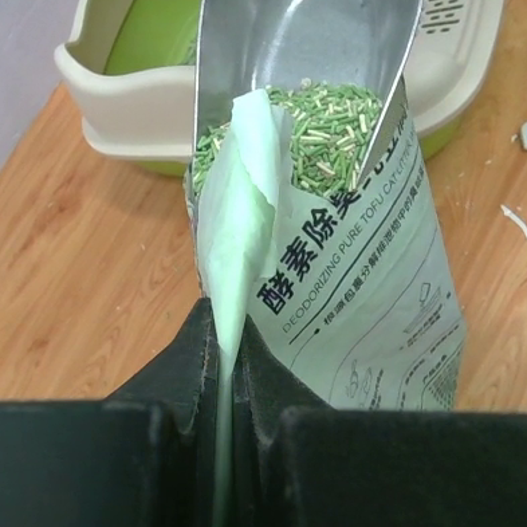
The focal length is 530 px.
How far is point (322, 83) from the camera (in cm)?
21.2
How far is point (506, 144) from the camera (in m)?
0.397
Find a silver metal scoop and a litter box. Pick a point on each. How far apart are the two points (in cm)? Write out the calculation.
Silver metal scoop: at (319, 3), depth ≈ 20.9 cm
Litter box: at (126, 61), depth ≈ 54.5 cm
Gap in the image plane ≈ 17.4 cm
Depth gap = 54.5 - 20.9 = 33.6 cm
Distance = √(gap in the image plane² + depth gap²) = √(17.4² + 33.6²) = 37.8 cm
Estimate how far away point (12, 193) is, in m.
0.654
